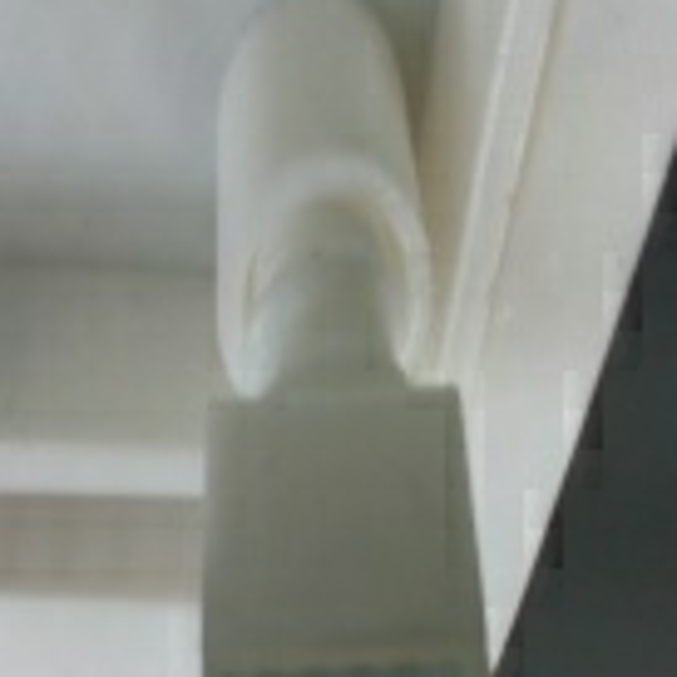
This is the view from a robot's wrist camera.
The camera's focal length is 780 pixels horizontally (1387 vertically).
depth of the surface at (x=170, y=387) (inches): 5.1
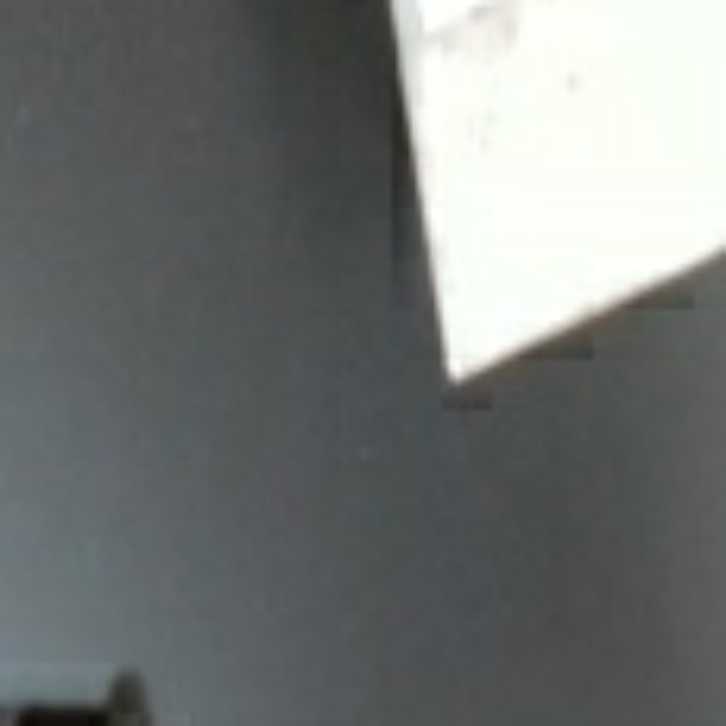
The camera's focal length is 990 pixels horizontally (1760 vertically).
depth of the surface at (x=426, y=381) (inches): 5.0
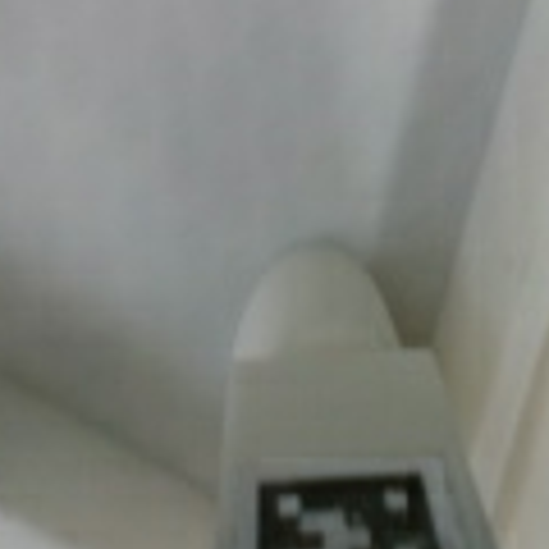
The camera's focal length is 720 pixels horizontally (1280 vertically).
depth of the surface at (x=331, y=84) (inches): 5.0
